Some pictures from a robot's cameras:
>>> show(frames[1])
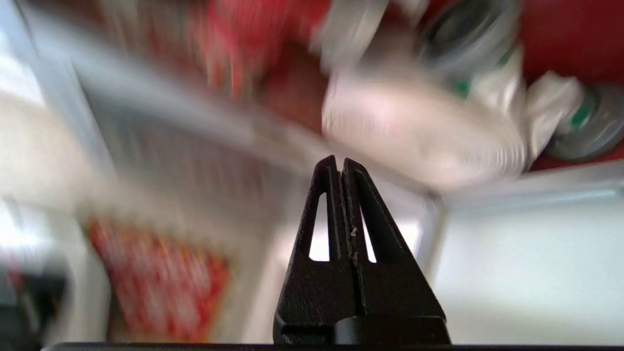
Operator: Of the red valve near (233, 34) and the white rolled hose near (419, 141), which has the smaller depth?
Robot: the red valve
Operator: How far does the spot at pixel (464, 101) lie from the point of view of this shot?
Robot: around 0.361 meters
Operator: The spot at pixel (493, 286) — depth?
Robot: around 0.436 meters
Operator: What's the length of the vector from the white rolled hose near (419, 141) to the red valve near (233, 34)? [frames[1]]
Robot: around 0.270 meters
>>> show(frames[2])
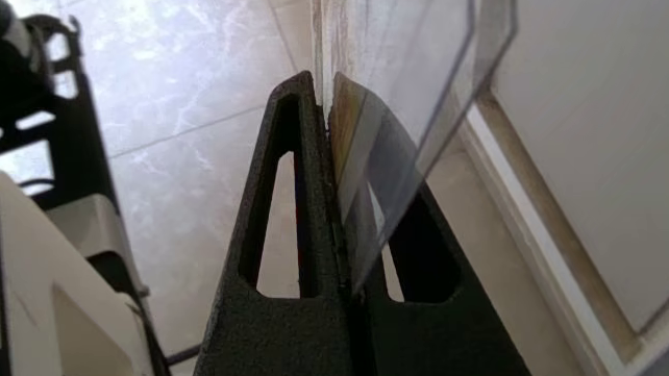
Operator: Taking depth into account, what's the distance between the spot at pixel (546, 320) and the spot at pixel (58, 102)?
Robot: around 1.047 meters
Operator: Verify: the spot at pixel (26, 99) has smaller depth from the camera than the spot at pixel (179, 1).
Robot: yes
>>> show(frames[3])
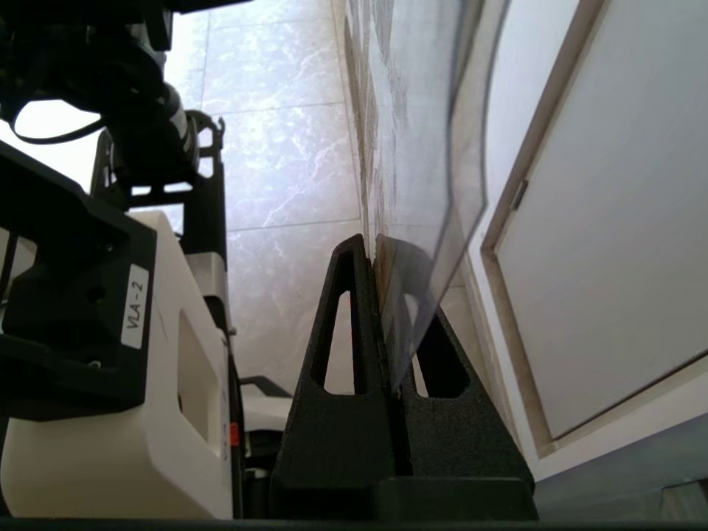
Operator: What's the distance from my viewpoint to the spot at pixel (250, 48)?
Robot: around 2.098 meters
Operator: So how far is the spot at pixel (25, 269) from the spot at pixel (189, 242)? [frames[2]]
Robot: around 1.232 meters
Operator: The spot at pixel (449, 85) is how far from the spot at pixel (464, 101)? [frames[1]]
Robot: around 0.026 meters
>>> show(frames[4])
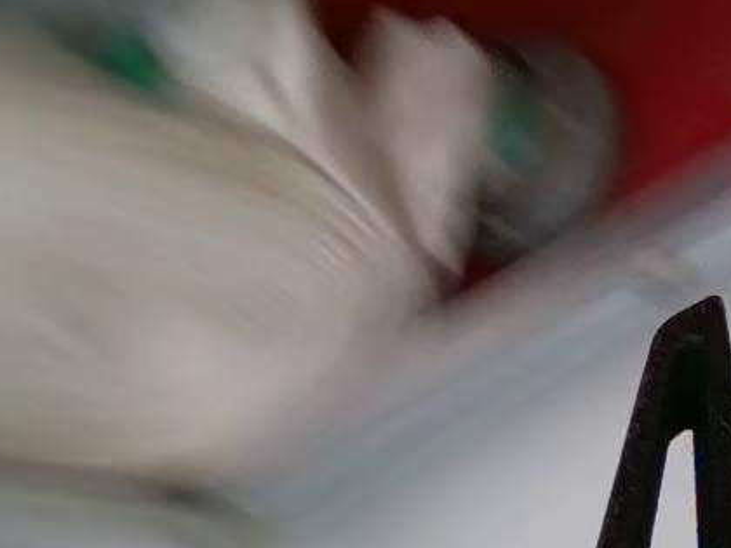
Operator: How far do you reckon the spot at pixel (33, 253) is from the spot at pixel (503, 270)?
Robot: around 0.200 meters
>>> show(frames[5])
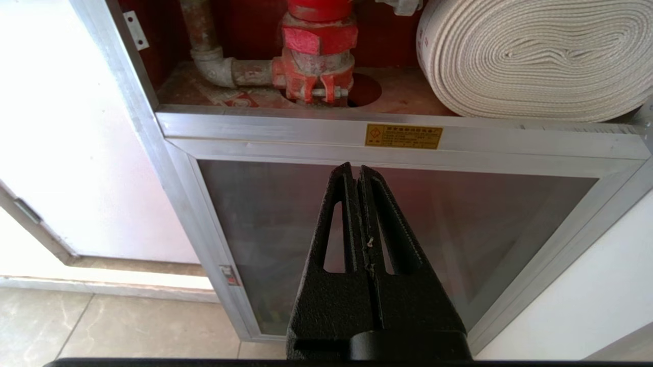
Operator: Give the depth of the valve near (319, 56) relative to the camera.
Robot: around 0.396 meters
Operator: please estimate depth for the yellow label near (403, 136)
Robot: around 0.411 meters
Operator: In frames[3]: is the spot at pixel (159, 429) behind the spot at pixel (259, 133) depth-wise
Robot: no
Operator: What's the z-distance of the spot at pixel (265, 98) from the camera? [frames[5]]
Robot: around 0.460 meters
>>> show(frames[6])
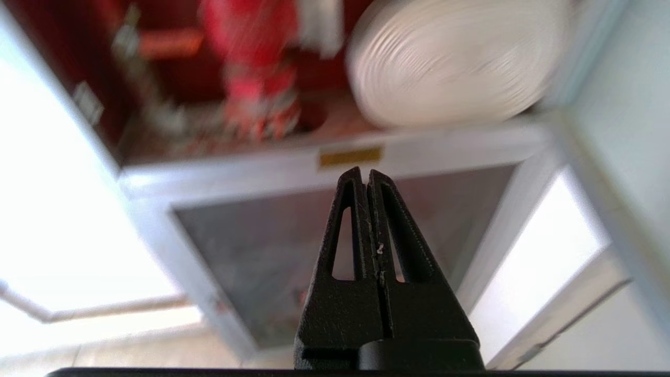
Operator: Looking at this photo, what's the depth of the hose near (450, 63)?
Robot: around 0.448 meters
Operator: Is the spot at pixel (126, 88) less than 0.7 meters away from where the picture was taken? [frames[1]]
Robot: yes
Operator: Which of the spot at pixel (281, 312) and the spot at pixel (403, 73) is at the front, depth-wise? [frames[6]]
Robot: the spot at pixel (403, 73)
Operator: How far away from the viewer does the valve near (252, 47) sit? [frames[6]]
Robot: around 0.394 meters
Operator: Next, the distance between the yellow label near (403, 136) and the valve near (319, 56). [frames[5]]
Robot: around 0.140 meters
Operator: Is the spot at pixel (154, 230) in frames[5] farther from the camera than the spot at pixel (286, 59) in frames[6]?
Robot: yes
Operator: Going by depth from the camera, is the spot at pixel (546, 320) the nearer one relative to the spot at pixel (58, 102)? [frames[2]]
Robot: no
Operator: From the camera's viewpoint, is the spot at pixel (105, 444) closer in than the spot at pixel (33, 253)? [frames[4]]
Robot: no
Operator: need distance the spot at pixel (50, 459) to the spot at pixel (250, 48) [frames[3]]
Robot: around 2.199 meters
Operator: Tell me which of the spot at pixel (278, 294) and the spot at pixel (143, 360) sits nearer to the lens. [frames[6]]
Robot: the spot at pixel (278, 294)
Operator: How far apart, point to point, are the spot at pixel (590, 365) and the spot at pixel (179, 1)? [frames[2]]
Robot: around 1.326 meters
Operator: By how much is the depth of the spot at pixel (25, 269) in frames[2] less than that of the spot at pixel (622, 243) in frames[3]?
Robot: 0.467 meters
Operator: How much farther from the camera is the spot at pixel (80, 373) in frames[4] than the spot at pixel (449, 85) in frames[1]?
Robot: 0.140 meters
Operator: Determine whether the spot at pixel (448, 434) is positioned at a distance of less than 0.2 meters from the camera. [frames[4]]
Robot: no
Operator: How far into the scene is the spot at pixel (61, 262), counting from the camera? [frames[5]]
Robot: around 1.098 meters
